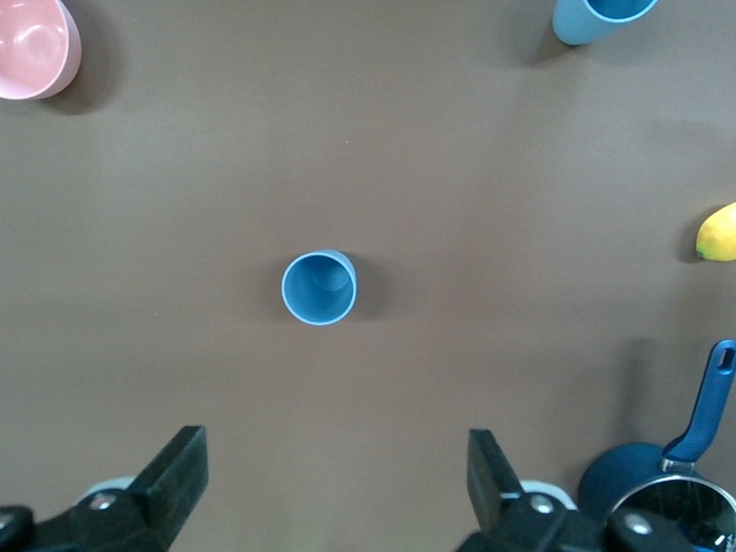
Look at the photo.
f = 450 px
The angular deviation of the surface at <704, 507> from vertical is 61°.
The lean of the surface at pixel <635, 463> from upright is 6°.
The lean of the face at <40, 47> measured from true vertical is 87°.
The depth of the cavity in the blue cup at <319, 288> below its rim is 99 mm.
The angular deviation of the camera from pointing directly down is 11°.
